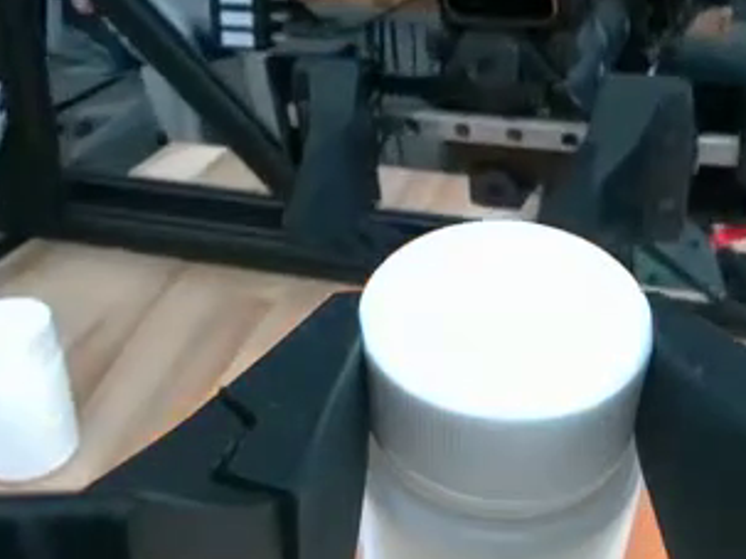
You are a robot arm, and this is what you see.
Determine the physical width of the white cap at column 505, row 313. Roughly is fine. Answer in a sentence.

The width across the white cap at column 505, row 313 works out to 3 centimetres.

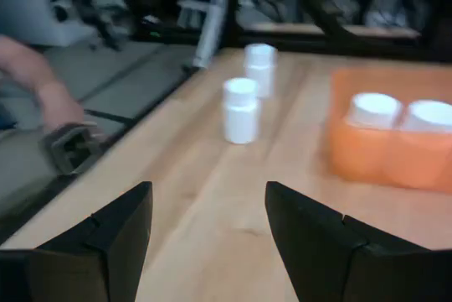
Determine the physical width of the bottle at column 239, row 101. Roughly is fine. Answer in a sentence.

The width across the bottle at column 239, row 101 works out to 4 centimetres.

